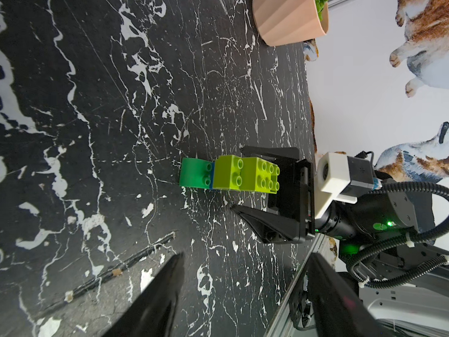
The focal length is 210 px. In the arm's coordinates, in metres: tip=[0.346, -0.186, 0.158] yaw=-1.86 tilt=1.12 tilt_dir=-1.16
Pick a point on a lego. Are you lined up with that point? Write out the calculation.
Lego: pixel (196, 168)
Where the gripper would land if it went straight down: (101, 229)
Offset right in the picture: about 0.086 m
Offset up in the picture: about 0.052 m
Picture right, in the arm's axes = (cos(yaw), sin(yaw)) = (cos(-1.86), sin(-1.86)) = (-0.285, -0.958)
Picture up, in the arm's axes = (-sin(yaw), cos(yaw)) = (0.958, -0.285)
Move = offset right * picture right + offset up * picture up = 0.086 * (-0.285, -0.958) + 0.052 * (0.958, -0.285) = (0.025, -0.097) m
Goal = tip + move = (0.346, -0.186) + (0.025, -0.097) = (0.371, -0.283) m
Length of the move = sqrt(0.025^2 + (-0.097)^2) = 0.100 m
Lined up (within 0.02 m)? 0.100 >= 0.02, so no
